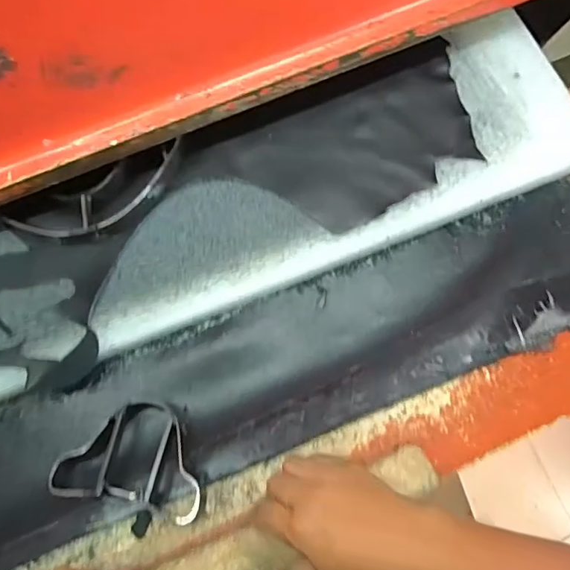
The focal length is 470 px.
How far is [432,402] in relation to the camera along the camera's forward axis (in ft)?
1.463

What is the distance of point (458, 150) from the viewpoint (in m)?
0.486

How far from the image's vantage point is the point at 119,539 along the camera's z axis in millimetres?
417

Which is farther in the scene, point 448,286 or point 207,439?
point 448,286

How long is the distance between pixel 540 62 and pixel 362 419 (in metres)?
0.419

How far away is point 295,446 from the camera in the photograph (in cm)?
43.4

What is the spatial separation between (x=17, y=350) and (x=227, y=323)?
0.640ft

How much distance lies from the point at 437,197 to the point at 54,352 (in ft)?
1.306

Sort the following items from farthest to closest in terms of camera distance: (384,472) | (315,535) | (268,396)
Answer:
(268,396), (384,472), (315,535)

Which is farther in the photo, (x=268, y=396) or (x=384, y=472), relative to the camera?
(x=268, y=396)

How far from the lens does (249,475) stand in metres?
0.432

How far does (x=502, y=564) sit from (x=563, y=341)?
0.231 m

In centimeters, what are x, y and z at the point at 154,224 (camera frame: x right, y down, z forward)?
(-13.2, -6.1, 47.9)

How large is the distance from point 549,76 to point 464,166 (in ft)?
0.464

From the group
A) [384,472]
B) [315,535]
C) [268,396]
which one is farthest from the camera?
[268,396]

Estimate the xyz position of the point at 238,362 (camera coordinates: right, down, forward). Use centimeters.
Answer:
(-4.7, 7.7, 47.2)

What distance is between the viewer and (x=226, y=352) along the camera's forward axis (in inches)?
18.69

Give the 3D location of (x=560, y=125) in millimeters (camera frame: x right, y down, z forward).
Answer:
(283, -164, 483)

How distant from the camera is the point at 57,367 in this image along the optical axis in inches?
17.07

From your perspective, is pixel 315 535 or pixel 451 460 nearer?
pixel 315 535

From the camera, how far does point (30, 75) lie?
34.2 cm

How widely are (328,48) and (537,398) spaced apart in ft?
1.247

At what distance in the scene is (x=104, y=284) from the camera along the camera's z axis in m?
0.456
